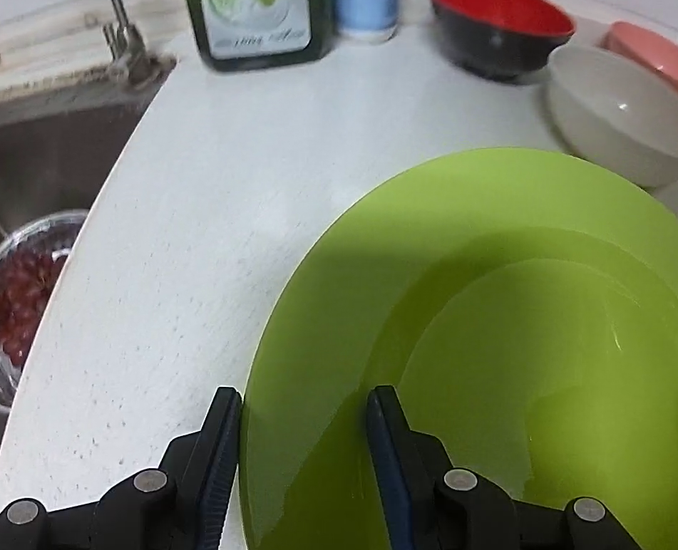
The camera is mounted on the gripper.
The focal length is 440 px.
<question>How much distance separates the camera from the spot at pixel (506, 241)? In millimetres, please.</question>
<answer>148 millimetres</answer>
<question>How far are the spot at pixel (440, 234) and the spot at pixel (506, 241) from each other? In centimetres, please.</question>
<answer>2.6 centimetres</answer>
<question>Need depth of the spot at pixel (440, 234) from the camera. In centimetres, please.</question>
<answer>14.3 centimetres</answer>
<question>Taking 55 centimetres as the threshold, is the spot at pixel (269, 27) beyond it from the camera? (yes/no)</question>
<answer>No</answer>
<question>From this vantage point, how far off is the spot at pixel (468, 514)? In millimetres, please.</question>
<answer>67 millimetres</answer>
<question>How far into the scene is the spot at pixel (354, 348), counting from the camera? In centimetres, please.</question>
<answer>12.1 centimetres</answer>
